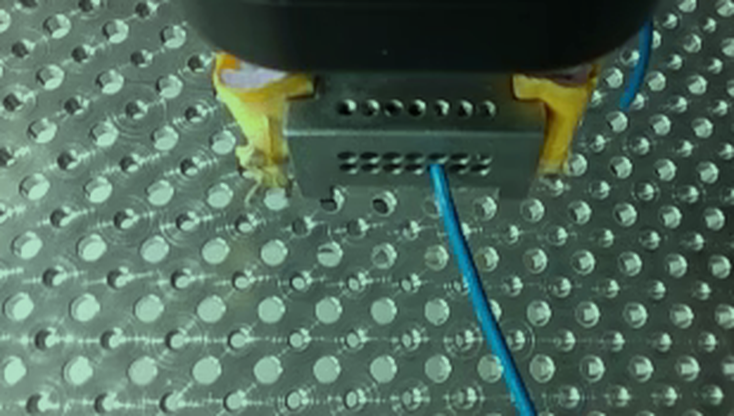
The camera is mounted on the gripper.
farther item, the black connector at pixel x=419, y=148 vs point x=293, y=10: The black connector at pixel x=419, y=148
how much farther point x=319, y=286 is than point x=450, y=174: 13.3 cm
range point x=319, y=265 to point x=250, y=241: 2.6 cm
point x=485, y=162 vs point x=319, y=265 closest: Point x=485, y=162
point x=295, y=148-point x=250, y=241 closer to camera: Point x=295, y=148
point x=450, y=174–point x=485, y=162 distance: 0.7 cm
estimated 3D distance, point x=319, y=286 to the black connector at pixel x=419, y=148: 14.7 cm
